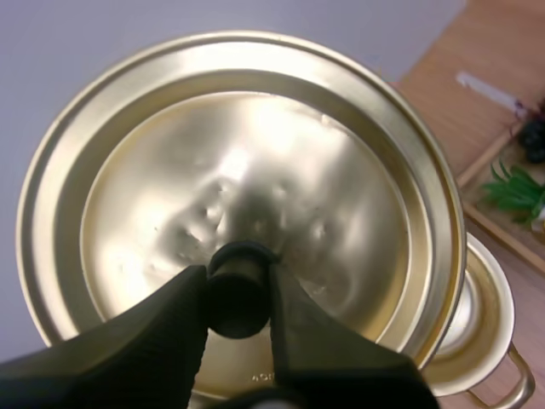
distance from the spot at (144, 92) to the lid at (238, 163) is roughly 5.0 cm
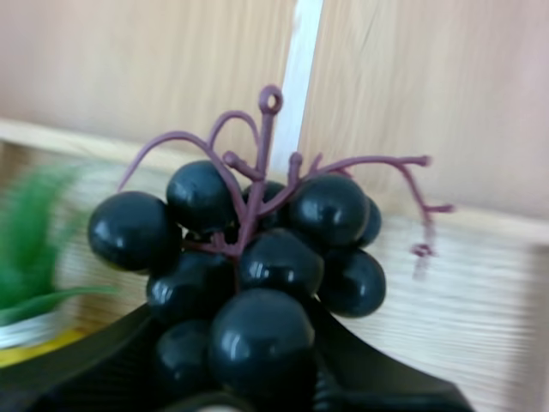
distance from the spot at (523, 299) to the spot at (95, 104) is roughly 28.4 cm
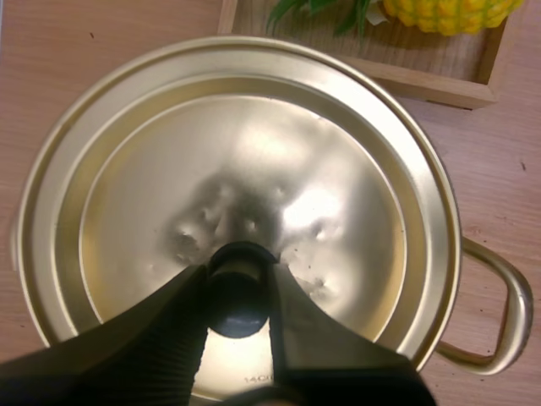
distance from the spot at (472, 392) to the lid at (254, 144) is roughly 22.7 cm
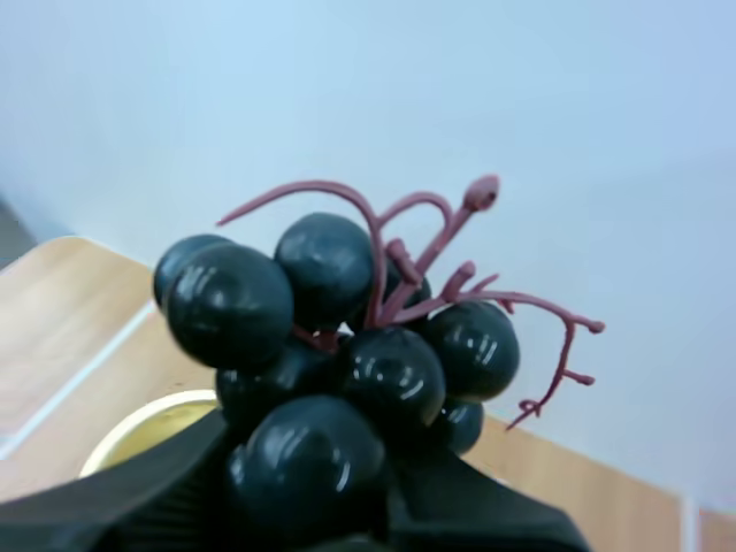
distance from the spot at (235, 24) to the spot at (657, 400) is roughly 42.4 cm
